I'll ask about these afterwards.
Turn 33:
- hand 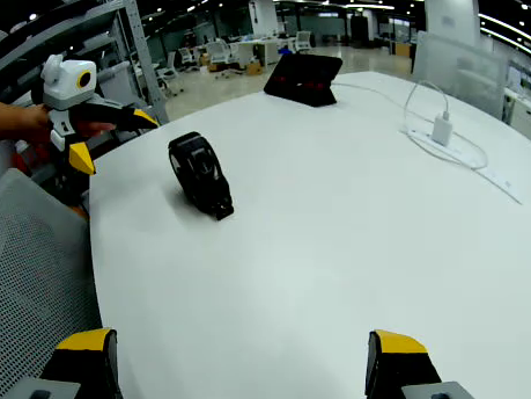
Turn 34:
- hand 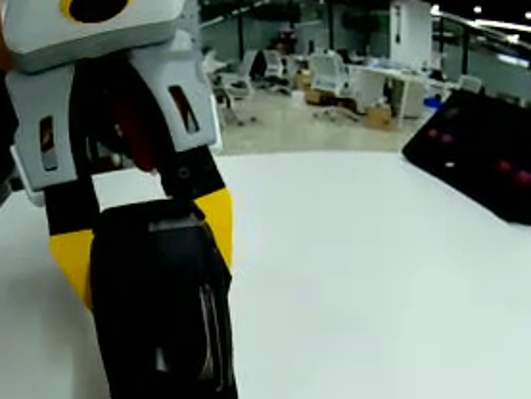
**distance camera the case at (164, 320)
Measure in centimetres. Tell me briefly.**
Close to 12.1 centimetres.

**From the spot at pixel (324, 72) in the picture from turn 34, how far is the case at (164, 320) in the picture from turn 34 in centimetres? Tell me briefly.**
461.2 centimetres

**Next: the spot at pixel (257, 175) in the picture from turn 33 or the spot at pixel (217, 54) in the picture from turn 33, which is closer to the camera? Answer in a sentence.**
It looks like the spot at pixel (257, 175) in the picture from turn 33 is nearer.

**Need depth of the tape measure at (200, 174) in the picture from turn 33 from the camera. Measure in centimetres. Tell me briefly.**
Close to 27.0 centimetres.

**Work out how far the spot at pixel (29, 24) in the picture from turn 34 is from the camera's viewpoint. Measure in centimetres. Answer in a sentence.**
I'd estimate 12.8 centimetres.

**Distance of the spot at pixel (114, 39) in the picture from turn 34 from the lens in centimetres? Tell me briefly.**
Roughly 15.4 centimetres from the viewpoint.

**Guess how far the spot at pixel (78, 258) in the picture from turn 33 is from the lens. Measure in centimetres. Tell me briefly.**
Roughly 26.1 centimetres from the viewpoint.

